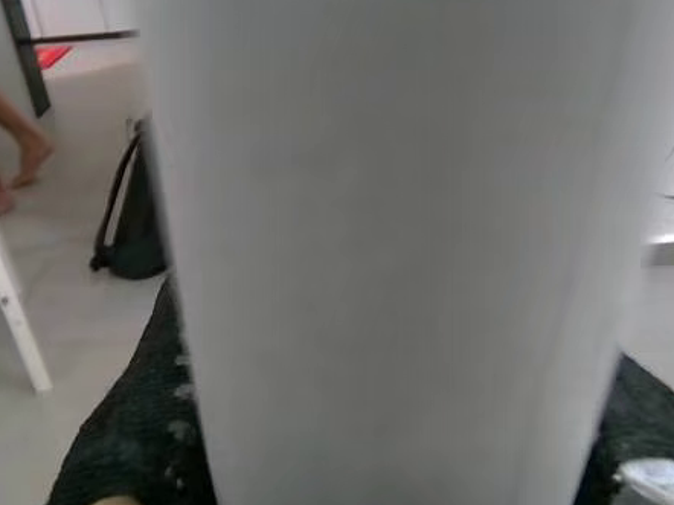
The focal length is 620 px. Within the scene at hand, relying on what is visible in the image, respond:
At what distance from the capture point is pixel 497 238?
5.5cm

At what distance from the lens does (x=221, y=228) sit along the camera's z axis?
0.186ft

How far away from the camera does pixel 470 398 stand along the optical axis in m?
0.06

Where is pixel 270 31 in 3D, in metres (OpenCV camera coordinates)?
(-0.005, -0.017, 0.047)

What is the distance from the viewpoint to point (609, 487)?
6.5 centimetres

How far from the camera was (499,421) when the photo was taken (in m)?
0.06

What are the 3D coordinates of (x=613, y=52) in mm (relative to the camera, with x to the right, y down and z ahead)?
(21, -15, 49)

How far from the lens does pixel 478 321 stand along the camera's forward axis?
0.06 metres

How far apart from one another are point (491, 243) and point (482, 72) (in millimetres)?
15

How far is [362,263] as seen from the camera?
0.184ft

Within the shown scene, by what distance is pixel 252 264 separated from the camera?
5.8 centimetres

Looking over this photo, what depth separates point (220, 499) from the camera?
0.06m

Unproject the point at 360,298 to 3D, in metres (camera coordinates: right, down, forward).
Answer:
(0.002, 0.004, 0.058)

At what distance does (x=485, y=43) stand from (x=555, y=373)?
0.110ft

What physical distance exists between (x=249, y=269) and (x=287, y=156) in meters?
0.01

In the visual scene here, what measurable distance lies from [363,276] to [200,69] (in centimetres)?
2.3
